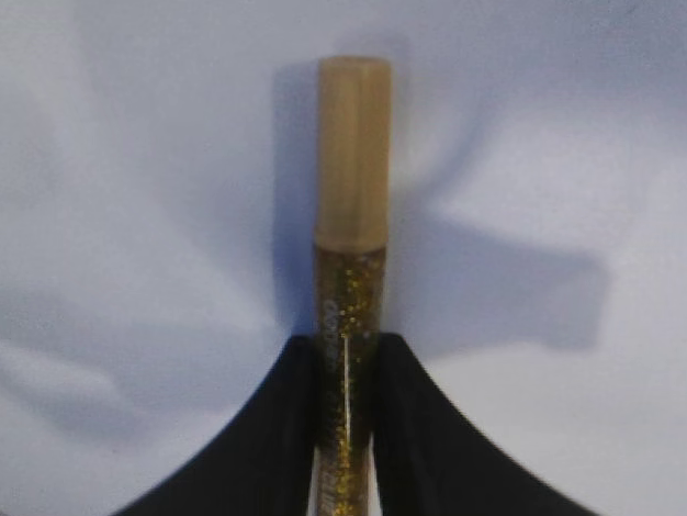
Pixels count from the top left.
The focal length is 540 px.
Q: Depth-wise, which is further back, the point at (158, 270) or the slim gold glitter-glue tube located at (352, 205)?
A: The point at (158, 270).
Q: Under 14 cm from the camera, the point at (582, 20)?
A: Yep.
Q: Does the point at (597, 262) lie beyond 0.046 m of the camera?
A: Yep.
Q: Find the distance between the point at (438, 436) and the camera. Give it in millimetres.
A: 80 mm.
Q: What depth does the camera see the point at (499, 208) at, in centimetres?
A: 10.3 cm.
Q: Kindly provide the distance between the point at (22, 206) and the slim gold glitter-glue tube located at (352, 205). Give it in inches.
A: 2.7 in.
